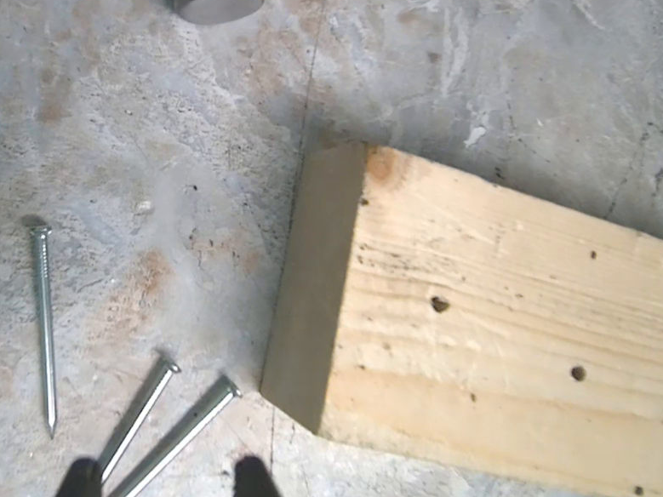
distance from the point at (242,273) to the point at (74,468)? [centimetres] Roughly is fine. Tell me briefly.
Answer: Roughly 11 cm.
Depth check: is the point at (117,422) in front of the point at (539,325) from the camera's point of view? Write 1 for yes and 0 for no.
Answer: 1
Is the point at (468,77) in front of the point at (21,422), as seen from the camera? Write 1 for yes and 0 for no.
Answer: 0
Check whether the distance from the camera to the point at (242,273) is below 29 cm. Write 1 for yes and 0 for no.
Answer: 1
In this picture, how far from the camera is the point at (74,468)? [centimetres] Roughly is fine. Tell me briefly.
Answer: About 9 cm from the camera.
What's the z-distance of the point at (231,214) from the camera? [centimetres] Roughly is fine. Tell me briefly.
Answer: That's 19 cm.
